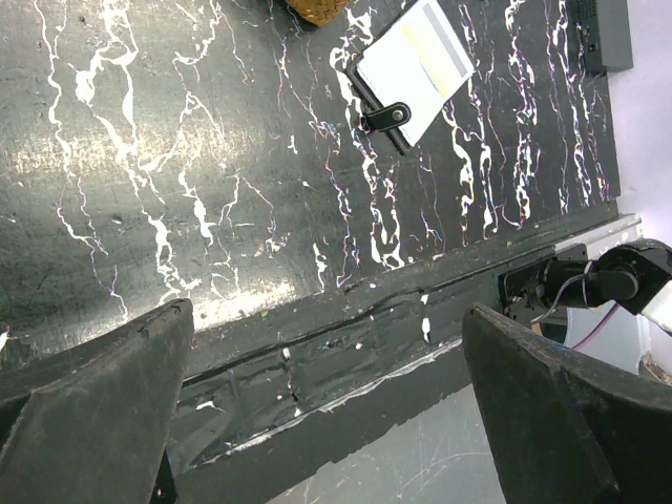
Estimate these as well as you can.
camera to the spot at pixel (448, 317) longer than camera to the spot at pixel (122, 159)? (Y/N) Y
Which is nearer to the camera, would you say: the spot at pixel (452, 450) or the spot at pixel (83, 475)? spot at pixel (83, 475)
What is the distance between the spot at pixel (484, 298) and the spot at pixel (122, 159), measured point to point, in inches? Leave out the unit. 16.4
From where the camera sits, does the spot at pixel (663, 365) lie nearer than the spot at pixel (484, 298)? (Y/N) N
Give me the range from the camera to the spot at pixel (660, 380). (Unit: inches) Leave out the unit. 29.7
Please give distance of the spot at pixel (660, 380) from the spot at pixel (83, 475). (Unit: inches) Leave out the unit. 35.9
